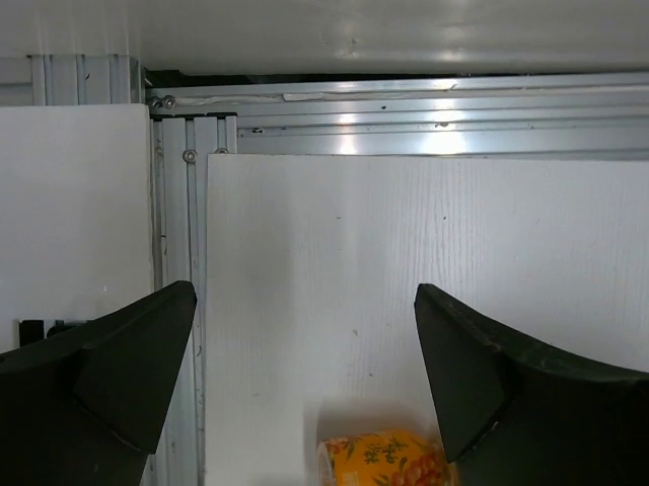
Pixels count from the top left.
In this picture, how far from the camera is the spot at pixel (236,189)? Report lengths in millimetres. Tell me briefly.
I'd say 351 mm.
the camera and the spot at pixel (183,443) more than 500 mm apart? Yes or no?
no
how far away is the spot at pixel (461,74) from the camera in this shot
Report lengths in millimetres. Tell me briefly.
359 mm or so.
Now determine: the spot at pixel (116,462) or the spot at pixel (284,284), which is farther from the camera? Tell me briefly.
The more distant is the spot at pixel (284,284).
